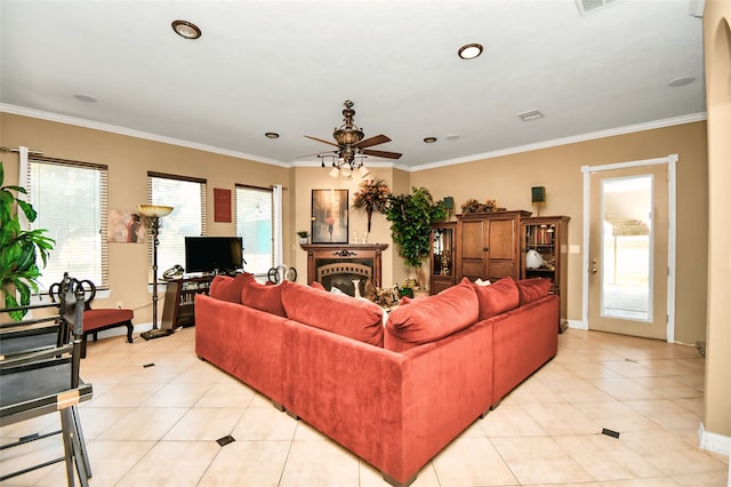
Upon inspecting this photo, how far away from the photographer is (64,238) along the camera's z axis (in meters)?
4.22

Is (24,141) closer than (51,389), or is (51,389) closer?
(51,389)

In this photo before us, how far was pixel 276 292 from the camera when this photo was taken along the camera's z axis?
266 cm

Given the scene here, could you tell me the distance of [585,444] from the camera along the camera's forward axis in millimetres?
2168

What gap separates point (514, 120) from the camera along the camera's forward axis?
433cm

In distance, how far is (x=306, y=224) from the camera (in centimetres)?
635

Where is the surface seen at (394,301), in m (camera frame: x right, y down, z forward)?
(0.41, 0.81, 4.58)

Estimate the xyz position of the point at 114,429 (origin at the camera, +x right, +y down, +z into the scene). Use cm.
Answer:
(-177, 131, 231)

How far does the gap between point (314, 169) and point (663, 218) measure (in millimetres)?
5471

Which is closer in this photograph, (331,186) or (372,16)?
(372,16)

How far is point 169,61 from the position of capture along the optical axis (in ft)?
9.58

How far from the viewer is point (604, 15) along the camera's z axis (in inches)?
92.0

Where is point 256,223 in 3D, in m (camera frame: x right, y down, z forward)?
(-2.07, -0.38, 6.20)

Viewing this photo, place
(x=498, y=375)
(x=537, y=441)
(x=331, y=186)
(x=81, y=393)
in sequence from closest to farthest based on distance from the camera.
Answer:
(x=81, y=393)
(x=537, y=441)
(x=498, y=375)
(x=331, y=186)

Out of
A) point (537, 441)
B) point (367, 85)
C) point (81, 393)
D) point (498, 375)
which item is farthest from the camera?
point (367, 85)

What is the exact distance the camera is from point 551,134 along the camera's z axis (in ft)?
16.0

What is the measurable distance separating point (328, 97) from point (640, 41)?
281cm

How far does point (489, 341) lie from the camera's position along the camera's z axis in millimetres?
2416

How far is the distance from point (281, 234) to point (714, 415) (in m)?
5.95

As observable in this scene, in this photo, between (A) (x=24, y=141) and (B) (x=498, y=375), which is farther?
(A) (x=24, y=141)

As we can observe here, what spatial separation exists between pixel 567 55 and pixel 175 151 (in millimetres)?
5276

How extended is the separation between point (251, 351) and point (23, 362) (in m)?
1.55

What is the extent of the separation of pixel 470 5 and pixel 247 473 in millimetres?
3291
